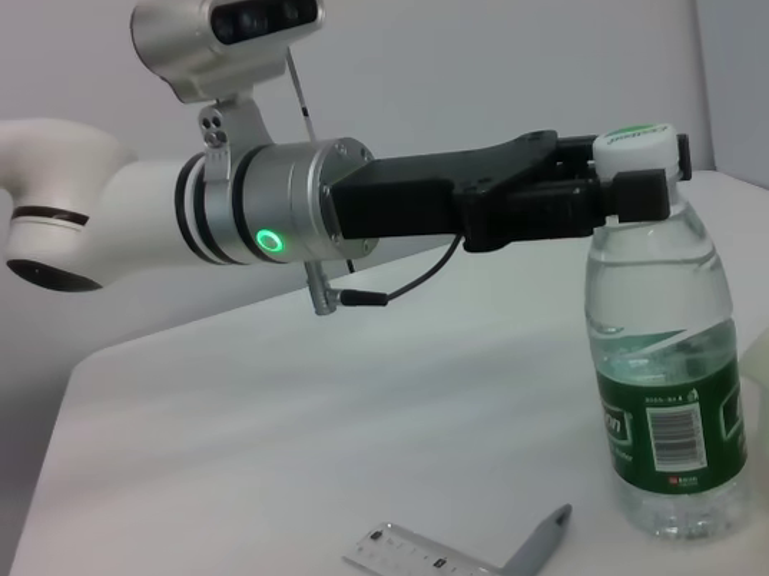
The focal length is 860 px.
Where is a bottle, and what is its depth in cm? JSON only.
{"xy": [656, 287], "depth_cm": 34.0}
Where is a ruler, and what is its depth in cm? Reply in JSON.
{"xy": [431, 570], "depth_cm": 39.4}
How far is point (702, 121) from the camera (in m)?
0.818
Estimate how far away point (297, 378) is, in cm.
60.6
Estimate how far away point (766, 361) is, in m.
0.406
